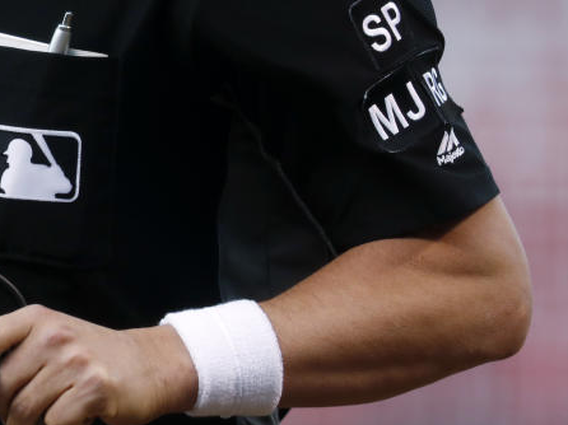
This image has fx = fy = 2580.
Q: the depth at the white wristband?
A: 157 centimetres.
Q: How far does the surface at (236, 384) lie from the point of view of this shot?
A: 158 centimetres.
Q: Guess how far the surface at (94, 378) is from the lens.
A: 152 centimetres.
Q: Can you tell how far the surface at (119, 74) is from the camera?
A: 163 centimetres.
